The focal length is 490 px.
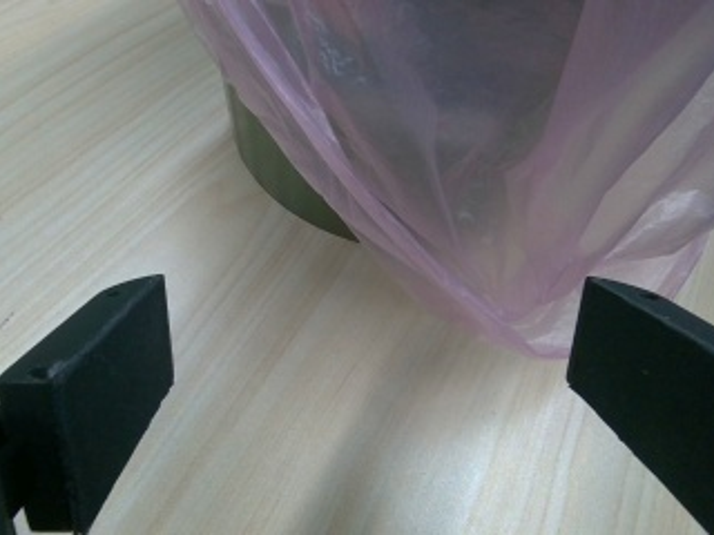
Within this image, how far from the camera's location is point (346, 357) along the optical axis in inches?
7.22

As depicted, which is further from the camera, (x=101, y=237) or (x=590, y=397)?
(x=101, y=237)

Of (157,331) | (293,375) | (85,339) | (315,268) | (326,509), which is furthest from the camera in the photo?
(315,268)

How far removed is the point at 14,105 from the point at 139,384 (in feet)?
0.71

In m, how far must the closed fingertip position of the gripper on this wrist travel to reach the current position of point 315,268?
0.09

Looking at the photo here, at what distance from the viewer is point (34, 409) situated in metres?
0.06

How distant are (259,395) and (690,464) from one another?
0.13 m

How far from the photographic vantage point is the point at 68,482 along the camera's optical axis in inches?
2.44

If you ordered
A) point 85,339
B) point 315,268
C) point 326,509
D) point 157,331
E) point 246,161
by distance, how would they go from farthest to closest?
point 246,161 > point 315,268 > point 326,509 > point 157,331 > point 85,339

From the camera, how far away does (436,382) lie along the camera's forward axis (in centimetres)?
18.4

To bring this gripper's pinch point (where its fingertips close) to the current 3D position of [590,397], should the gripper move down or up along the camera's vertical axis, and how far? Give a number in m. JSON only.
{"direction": "down", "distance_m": 0.018}

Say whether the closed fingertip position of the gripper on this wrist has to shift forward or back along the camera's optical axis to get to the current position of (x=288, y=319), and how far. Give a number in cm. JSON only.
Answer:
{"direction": "forward", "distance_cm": 7.4}

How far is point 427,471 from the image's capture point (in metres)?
0.17

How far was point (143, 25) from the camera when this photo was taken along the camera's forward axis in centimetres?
27.2

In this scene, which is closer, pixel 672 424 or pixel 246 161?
pixel 672 424

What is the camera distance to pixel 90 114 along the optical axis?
22.8cm

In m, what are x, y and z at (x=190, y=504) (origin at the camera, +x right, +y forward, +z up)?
(-0.052, 0.148, -0.074)

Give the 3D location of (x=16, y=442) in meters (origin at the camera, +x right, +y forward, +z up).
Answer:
(-0.044, 0.060, -0.023)

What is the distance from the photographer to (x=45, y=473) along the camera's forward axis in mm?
61

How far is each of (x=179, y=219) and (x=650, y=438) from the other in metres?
0.18

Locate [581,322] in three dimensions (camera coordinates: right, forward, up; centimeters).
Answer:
(4.4, 9.9, -1.1)

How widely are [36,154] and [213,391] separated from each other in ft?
0.46

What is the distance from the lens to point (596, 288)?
9.4cm

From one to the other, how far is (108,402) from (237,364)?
0.10 metres

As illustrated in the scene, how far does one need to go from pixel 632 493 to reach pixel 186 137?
9.29 inches

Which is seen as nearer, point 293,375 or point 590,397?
point 590,397

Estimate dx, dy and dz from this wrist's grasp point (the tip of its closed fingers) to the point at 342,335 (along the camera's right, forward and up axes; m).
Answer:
(-0.009, 0.074, -0.019)
